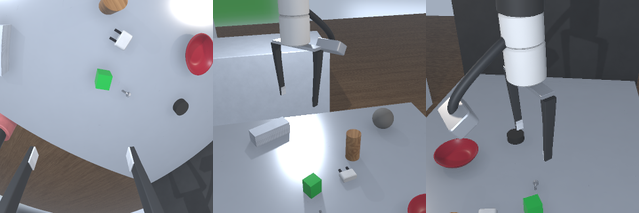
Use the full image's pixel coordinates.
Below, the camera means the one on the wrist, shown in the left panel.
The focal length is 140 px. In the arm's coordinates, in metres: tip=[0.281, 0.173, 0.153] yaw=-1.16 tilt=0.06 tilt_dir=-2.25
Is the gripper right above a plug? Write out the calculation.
Plug: at (122, 39)
Going straight down, the gripper lands at: (83, 69)
Gap right in the picture ≈ 0.086 m
Gap up in the picture ≈ 0.076 m
Picture right, in the arm's axes = (cos(yaw), sin(yaw)) = (cos(-1.16), sin(-1.16)) = (0.399, -0.917)
Picture up, in the arm's axes = (-sin(yaw), cos(yaw)) = (0.917, 0.399)
Move = gap right · picture right + gap up · picture up = 0.086 · (0.399, -0.917) + 0.076 · (0.917, 0.399) = (0.104, -0.049) m
Goal = tip + move = (0.281, 0.173) + (0.104, -0.049) = (0.385, 0.124) m
Length of the move = √(0.104² + (-0.049)²) = 0.115 m
Lined up (within 0.02 m)? 0.115 ≥ 0.02, so no
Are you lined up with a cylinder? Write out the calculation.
Cylinder: at (112, 6)
Going straight down, the gripper lands at: (83, 69)
Gap right in the picture ≈ 0.050 m
Gap up in the picture ≈ 0.141 m
Picture right, in the arm's axes = (cos(yaw), sin(yaw)) = (cos(-1.16), sin(-1.16)) = (0.399, -0.917)
Picture up, in the arm's axes = (-sin(yaw), cos(yaw)) = (0.917, 0.399)
Move = gap right · picture right + gap up · picture up = 0.050 · (0.399, -0.917) + 0.141 · (0.917, 0.399) = (0.149, 0.010) m
Goal = tip + move = (0.281, 0.173) + (0.149, 0.010) = (0.430, 0.183) m
Length of the move = √(0.149² + 0.010²) = 0.149 m
Lined up (within 0.02 m)? 0.149 ≥ 0.02, so no
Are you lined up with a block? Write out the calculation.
Block: at (103, 79)
Going straight down, the gripper lands at: (83, 69)
Gap right in the picture ≈ 0.044 m
Gap up in the picture ≈ -0.010 m
Picture right, in the arm's axes = (cos(yaw), sin(yaw)) = (cos(-1.16), sin(-1.16)) = (0.399, -0.917)
Picture up, in the arm's axes = (-sin(yaw), cos(yaw)) = (0.917, 0.399)
Move = gap right · picture right + gap up · picture up = 0.044 · (0.399, -0.917) + (-0.010) · (0.917, 0.399) = (0.008, -0.044) m
Goal = tip + move = (0.281, 0.173) + (0.008, -0.044) = (0.289, 0.129) m
Length of the move = √(0.008² + (-0.044)²) = 0.045 m
Lined up (within 0.02 m)? 0.045 ≥ 0.02, so no
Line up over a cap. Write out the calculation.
Cap: at (180, 106)
Going straight down, the gripper lands at: (83, 69)
Gap right in the picture ≈ 0.299 m
Gap up in the picture ≈ -0.103 m
Picture right, in the arm's axes = (cos(yaw), sin(yaw)) = (cos(-1.16), sin(-1.16)) = (0.399, -0.917)
Picture up, in the arm's axes = (-sin(yaw), cos(yaw)) = (0.917, 0.399)
Move = gap right · picture right + gap up · picture up = 0.299 · (0.399, -0.917) + (-0.103) · (0.917, 0.399) = (0.025, -0.315) m
Goal = tip + move = (0.281, 0.173) + (0.025, -0.315) = (0.306, -0.142) m
Length of the move = √(0.025² + (-0.315)²) = 0.316 m
Lined up before moving (within 0.02 m)? 0.316 ≥ 0.02, so no
